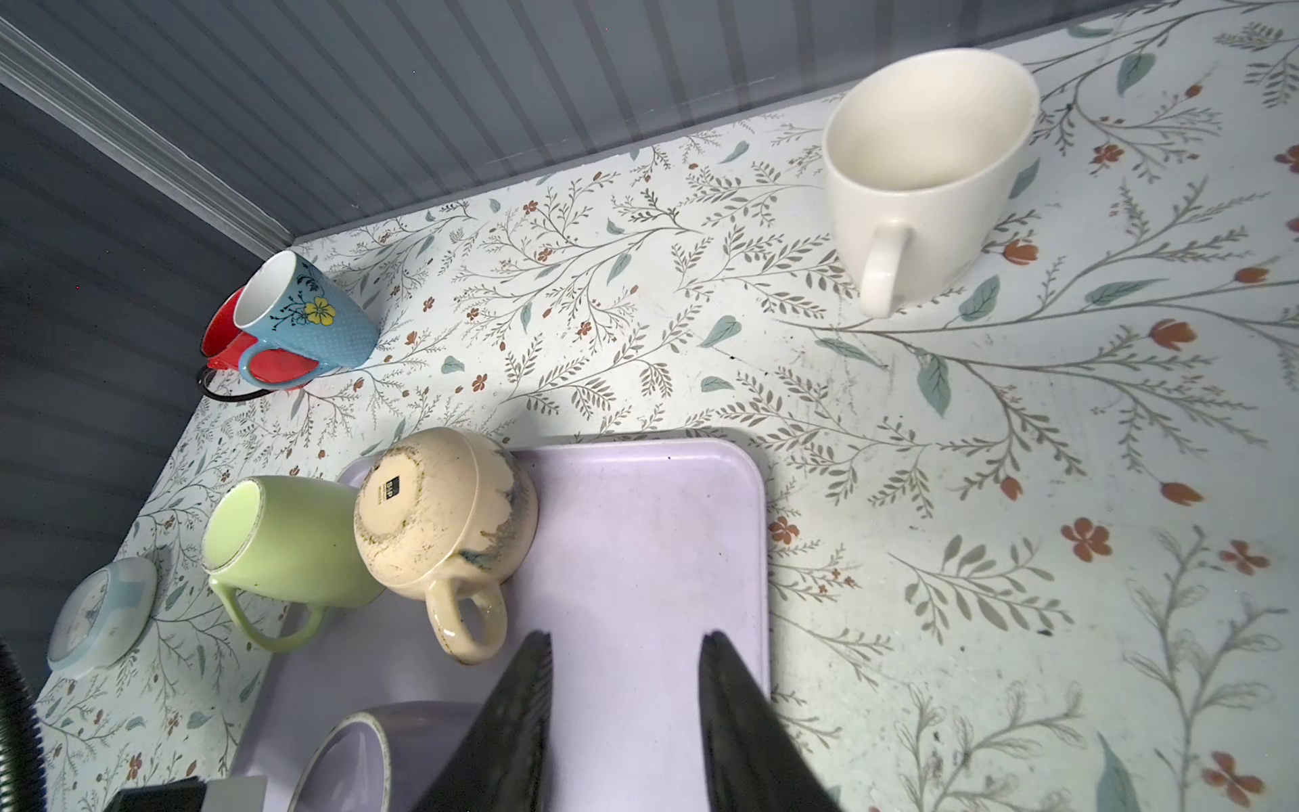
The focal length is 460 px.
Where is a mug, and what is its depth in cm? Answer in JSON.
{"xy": [927, 133], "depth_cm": 24.0}
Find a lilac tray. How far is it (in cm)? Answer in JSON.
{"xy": [643, 570], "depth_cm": 27.4}
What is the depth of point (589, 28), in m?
0.399
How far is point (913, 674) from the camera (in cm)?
20.6
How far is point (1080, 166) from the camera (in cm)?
26.5
